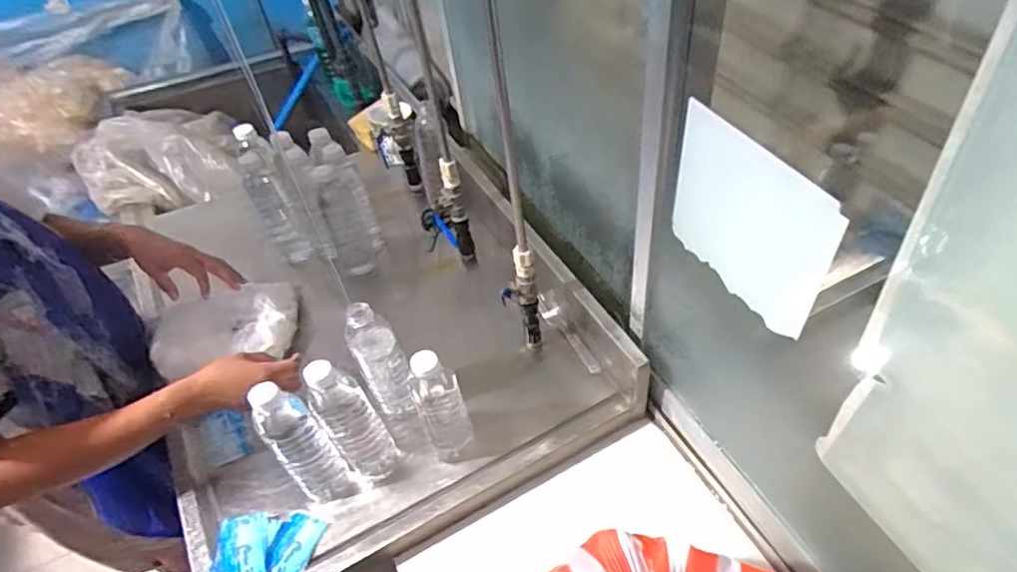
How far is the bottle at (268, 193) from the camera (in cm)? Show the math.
Edges: (237, 124), (304, 262)
Physical size: about 27.3 cm
Size in pixels = sqrt((304 - 237)^2 + (262 - 124)^2) = 153 px
Focal length: about 590 px
Depth = focal length * physical size / size in pixels = 590 * 27.3 / 153 = 105.3 cm
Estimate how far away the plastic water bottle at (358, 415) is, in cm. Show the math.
Edges: (313, 360), (388, 479)
Physical size: about 17.9 cm
Size in pixels = sqrt((388 - 313)^2 + (479 - 360)^2) = 141 px
Depth = focal length * physical size / size in pixels = 590 * 17.9 / 141 = 74.9 cm
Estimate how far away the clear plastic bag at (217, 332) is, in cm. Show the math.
Edges: (150, 345), (300, 314)
Physical size: about 24.6 cm
Size in pixels = sqrt((300 - 150)^2 + (345 - 314)^2) = 153 px
Depth = focal length * physical size / size in pixels = 590 * 24.6 / 153 = 94.9 cm
